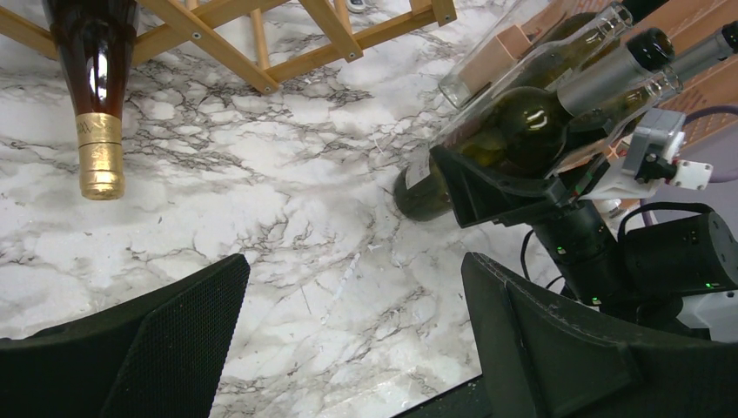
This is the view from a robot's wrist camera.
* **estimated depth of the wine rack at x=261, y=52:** 433 millimetres.
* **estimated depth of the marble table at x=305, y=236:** 405 millimetres.
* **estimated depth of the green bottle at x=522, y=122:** 298 millimetres.
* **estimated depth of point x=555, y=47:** 375 millimetres.
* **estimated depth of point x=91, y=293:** 308 millimetres.
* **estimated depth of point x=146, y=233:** 340 millimetres.
